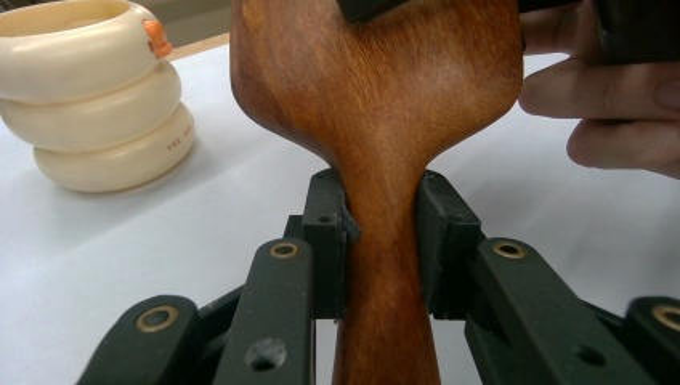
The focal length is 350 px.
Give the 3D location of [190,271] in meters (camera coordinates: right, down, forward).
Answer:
(-0.082, 0.043, 0.189)

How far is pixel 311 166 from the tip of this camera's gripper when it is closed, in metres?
0.15

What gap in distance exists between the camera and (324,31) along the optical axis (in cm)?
8.5

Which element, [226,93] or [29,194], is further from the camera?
[226,93]

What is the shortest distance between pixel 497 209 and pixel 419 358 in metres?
0.16

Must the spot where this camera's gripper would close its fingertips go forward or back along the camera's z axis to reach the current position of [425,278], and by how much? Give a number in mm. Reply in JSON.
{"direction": "back", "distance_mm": 30}

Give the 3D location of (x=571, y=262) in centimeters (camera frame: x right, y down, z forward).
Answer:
(12.3, 3.7, 18.3)

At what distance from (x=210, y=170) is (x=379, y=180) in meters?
0.20

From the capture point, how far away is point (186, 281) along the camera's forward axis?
0.606ft

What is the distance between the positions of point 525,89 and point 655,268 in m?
0.12

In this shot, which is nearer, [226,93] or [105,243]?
[105,243]

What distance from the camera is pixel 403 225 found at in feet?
0.28

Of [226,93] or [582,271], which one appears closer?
[582,271]

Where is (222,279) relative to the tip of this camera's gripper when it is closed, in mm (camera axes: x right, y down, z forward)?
(-73, 44, 73)

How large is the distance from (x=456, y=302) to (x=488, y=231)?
5.44 inches

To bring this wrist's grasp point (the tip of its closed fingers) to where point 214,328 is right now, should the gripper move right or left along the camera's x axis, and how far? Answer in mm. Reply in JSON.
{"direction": "left", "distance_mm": 34}

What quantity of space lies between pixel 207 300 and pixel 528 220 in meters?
0.19

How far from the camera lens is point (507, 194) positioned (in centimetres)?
22.4

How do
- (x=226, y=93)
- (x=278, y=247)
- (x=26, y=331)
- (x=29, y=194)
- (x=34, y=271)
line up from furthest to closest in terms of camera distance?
(x=226, y=93), (x=29, y=194), (x=34, y=271), (x=26, y=331), (x=278, y=247)

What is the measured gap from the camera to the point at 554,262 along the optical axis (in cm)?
18.4

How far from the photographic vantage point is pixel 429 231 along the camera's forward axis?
0.08 metres

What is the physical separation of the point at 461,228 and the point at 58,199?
0.27 m

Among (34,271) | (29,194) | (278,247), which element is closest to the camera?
(278,247)

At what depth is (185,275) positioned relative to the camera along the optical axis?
188mm

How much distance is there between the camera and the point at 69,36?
18.0 centimetres

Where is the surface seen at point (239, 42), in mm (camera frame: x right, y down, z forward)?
(-26, -38, 88)

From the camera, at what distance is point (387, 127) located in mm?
87
